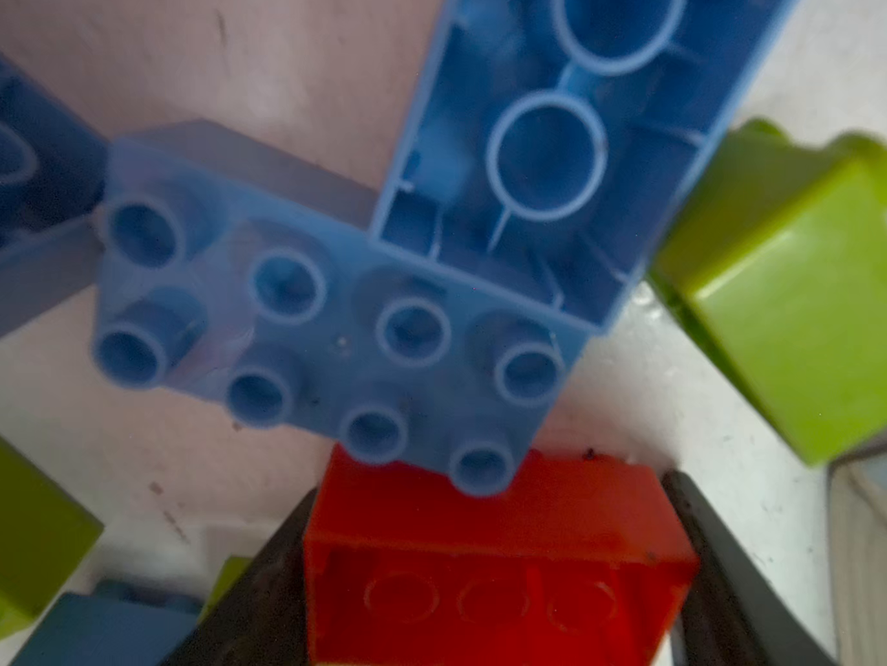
- lateral gap from the jaws to the studded blue lego at pixel 345,327: left: 14 mm
- Cam-frame fingertip up/down to face the studded blue lego at pixel 345,327: up
